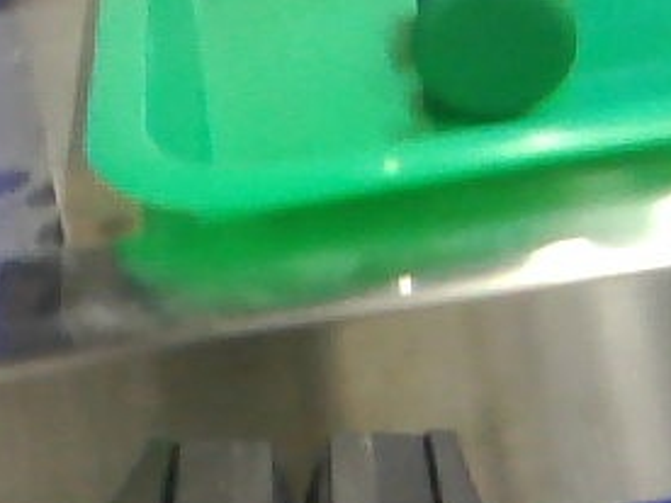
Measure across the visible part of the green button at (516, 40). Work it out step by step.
True size ~ 3.7 cm
Opposite edges: (414, 40), (574, 40)
Apparent size = 574 - 414 = 160 px
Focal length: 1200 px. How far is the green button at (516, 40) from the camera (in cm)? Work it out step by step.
Depth = focal length * true size / apparent size = 1200 * 3.7 / 160 = 27.8 cm
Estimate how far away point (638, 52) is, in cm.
31.6
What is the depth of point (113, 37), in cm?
29.5
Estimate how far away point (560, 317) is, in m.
0.194
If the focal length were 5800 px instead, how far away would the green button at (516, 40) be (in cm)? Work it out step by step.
Depth = focal length * true size / apparent size = 5800 * 3.7 / 160 = 134.1 cm
